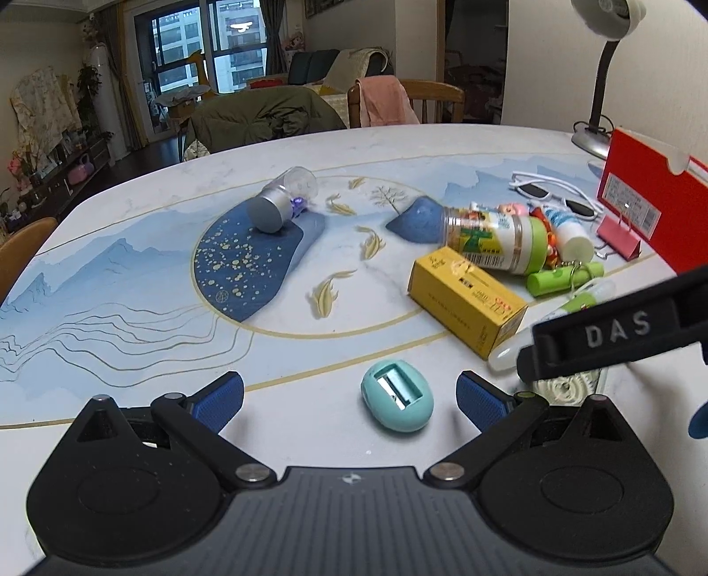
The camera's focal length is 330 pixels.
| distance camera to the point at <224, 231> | 0.31 metres. |
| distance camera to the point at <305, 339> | 0.21 metres. |
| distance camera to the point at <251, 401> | 0.17 metres. |
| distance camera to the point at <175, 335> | 0.21 metres. |
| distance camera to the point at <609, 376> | 0.17 metres. |
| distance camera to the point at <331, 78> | 2.16 metres. |
